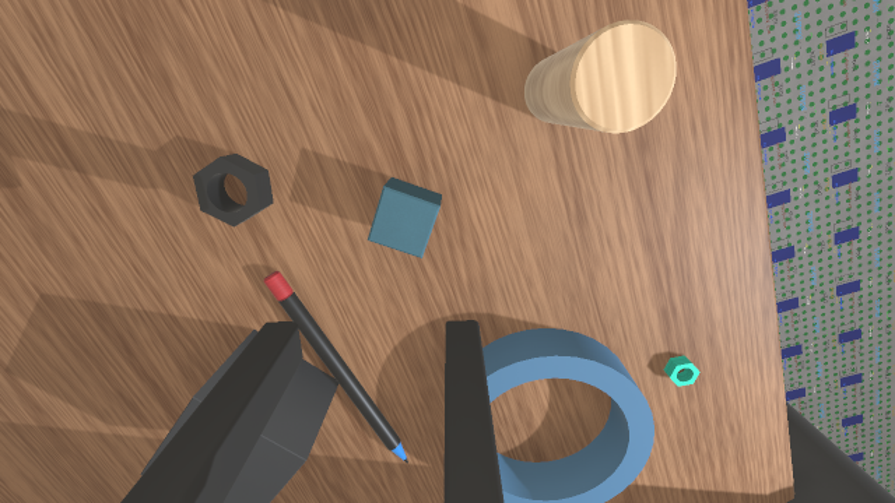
- fingertip-to-block seen at [404, 217] distance: 2 inches.
- fingertip-to-cylinder distance: 4 inches.
- fingertip-to-roll of tape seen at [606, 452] distance: 6 inches.
- fingertip-to-nut seen at [683, 376] distance: 7 inches.
- fingertip-to-spot at pixel [423, 344] distance: 4 inches.
- fingertip-to-pen distance: 4 inches.
- range to the nut seen at [218, 196] from gripper tips: 4 inches.
- tip-to-spot at pixel [14, 46] offset: 6 inches to the left, 3 inches up and 3 inches forward.
